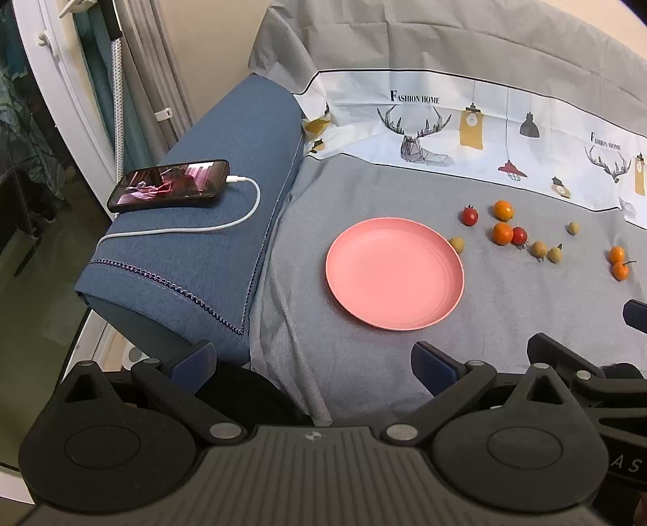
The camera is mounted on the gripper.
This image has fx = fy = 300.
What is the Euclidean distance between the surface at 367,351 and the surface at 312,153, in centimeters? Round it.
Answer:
46
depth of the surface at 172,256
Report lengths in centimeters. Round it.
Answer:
29
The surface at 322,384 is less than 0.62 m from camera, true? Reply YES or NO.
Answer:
YES.
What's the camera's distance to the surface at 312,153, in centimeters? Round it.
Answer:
64
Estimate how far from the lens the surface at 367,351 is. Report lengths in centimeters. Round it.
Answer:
37
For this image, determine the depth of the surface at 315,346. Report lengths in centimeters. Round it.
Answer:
37
